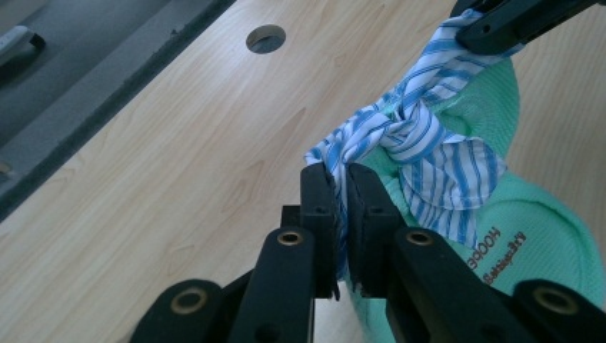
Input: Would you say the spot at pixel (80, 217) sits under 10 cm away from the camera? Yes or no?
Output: no
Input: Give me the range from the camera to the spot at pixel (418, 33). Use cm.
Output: 34.2
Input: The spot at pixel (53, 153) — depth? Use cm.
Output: 107.3
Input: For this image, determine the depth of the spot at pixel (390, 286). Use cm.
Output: 7.3
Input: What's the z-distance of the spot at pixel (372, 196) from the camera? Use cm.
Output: 8.0
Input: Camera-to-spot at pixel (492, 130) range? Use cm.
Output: 14.9
